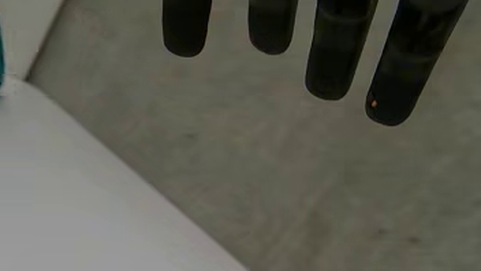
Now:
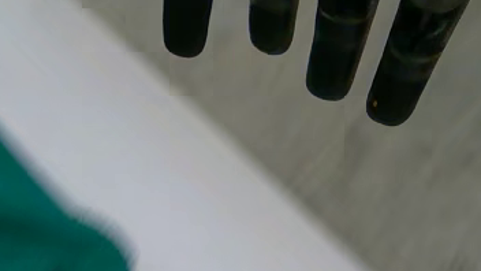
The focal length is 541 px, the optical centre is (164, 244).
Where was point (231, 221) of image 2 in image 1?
out of view
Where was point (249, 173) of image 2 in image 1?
[220, 256]
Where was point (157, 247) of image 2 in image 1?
out of view
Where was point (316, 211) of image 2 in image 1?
out of view
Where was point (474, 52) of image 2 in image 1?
[412, 149]
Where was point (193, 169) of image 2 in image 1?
[171, 248]
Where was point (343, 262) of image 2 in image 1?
out of view
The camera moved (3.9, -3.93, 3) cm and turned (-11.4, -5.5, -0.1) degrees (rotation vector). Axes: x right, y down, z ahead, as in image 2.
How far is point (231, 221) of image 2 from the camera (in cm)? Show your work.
Same point in image 1: out of view, so can't triangulate
Estimated depth ≈ 55.7 cm
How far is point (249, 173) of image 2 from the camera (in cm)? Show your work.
Same point in image 1: (220, 256)
Lens distortion: small
With the camera's turn undone = (220, 256) rotated by (11.4, 5.5, 0.1) degrees = (275, 147)
Shift in x = 275 - 249 = 26 px
Pixels from centre = 275 - 164 = 111 px
Depth = (focal length * move right - pixels from centre * move ahead) / shift = (541 * 3.9 - 111 * 3) / 26 = (2109.9 - 333) / 26 = 1776.9 / 26 = 68.3 cm
